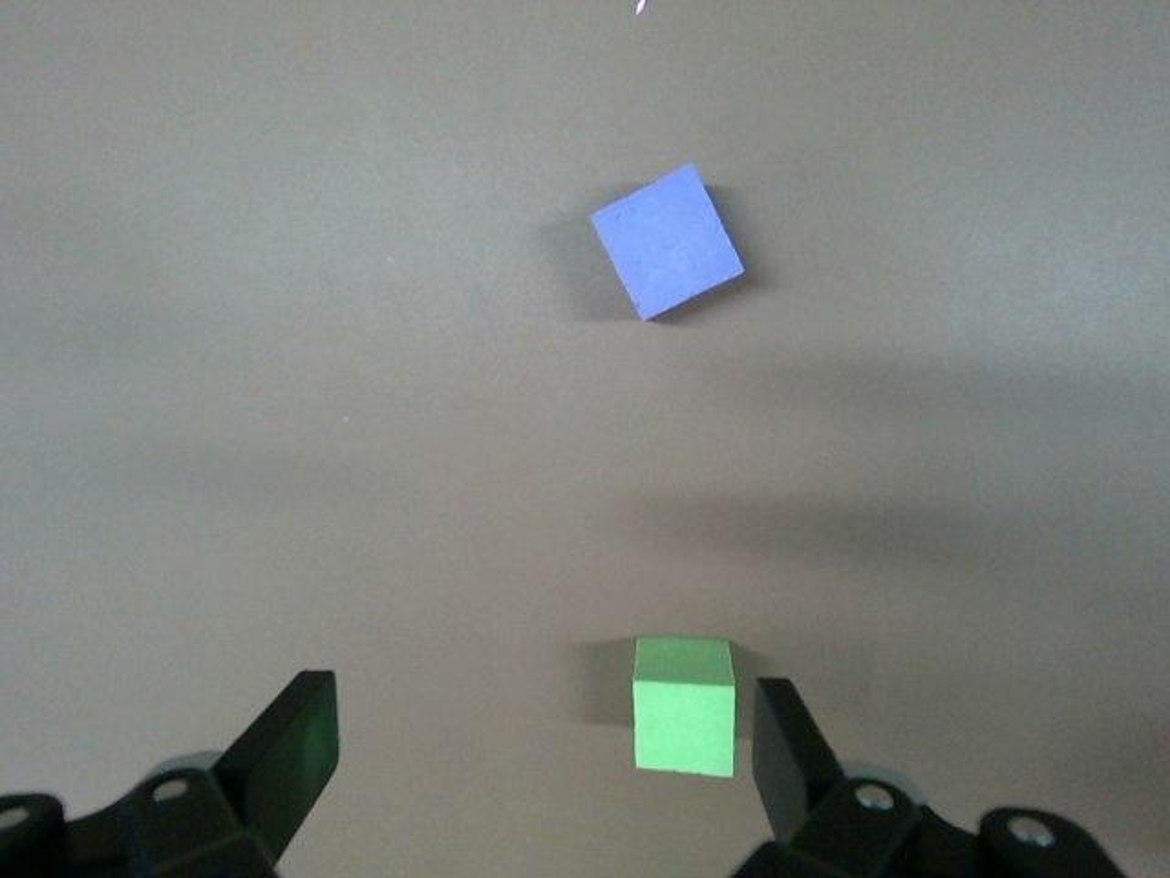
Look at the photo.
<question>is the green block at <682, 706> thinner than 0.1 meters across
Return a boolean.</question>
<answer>True</answer>
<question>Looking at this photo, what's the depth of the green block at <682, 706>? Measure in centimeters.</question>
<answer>I'd estimate 42.1 centimeters.</answer>
